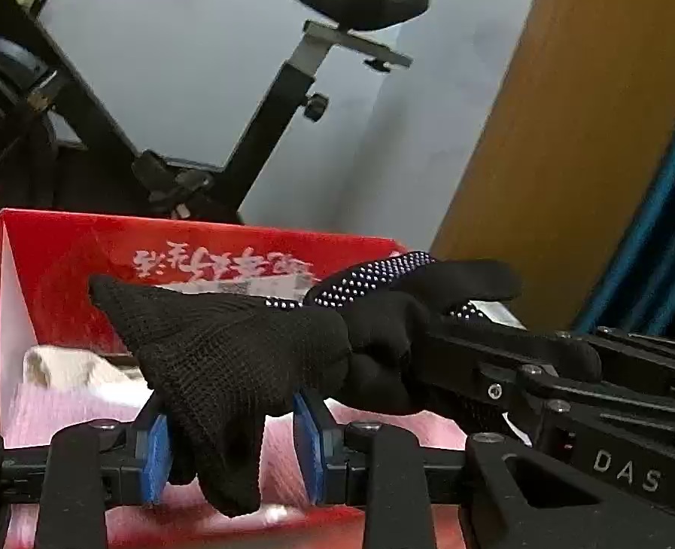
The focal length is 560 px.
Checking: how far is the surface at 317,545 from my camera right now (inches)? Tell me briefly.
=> Along the camera's viewing axis, the surface at 317,545 is 8 in out.
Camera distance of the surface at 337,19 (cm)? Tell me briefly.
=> The camera sees the surface at 337,19 at a depth of 90 cm.
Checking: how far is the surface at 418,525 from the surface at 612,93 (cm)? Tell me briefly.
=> Measured point to point, the surface at 418,525 and the surface at 612,93 are 82 cm apart.
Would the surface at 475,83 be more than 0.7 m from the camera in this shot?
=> yes
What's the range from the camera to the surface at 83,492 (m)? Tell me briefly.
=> Looking through the camera, the surface at 83,492 is about 0.07 m away.
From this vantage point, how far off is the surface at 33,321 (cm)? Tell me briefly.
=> The distance from the camera to the surface at 33,321 is 35 cm.
